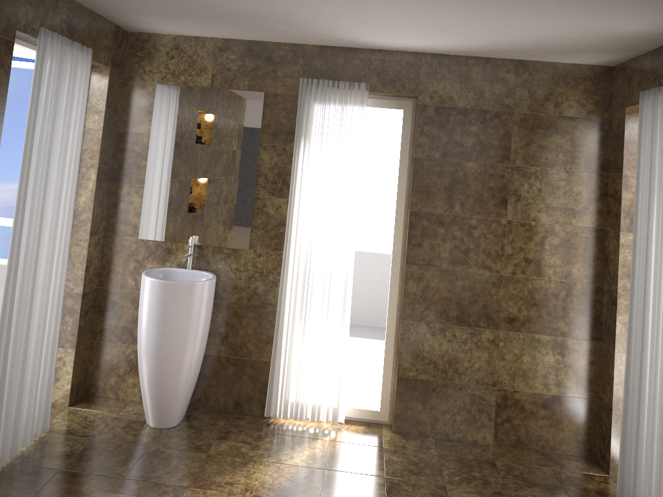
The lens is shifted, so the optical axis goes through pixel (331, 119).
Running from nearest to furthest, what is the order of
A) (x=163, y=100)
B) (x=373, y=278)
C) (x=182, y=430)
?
(x=182, y=430) < (x=163, y=100) < (x=373, y=278)

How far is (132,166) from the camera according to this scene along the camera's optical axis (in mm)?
3882

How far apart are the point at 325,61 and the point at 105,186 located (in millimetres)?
1728

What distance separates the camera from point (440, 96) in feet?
12.4

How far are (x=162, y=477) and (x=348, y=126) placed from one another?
224 cm

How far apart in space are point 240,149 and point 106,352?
64.3 inches

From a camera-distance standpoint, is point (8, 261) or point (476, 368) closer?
point (8, 261)

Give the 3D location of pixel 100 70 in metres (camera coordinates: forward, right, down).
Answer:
(3.75, -1.55, -0.33)

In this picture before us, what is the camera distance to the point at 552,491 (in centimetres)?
308

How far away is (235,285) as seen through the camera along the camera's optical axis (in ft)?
12.3

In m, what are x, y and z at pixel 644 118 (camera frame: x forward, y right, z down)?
(3.15, 1.76, -0.01)

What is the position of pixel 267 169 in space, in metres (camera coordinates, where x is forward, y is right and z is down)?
(3.82, -0.44, 0.34)

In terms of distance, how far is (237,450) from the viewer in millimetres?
3217

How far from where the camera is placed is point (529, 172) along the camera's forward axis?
3.69 metres

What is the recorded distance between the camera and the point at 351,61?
3841mm

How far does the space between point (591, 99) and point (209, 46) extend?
261cm

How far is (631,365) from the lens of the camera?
3.07m

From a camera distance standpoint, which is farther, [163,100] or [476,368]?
[163,100]

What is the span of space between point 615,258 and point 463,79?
146cm

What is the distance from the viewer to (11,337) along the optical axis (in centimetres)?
284

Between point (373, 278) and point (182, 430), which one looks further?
point (373, 278)

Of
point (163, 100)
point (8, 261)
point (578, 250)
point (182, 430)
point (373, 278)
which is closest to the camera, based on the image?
point (8, 261)

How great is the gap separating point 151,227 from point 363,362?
237 cm
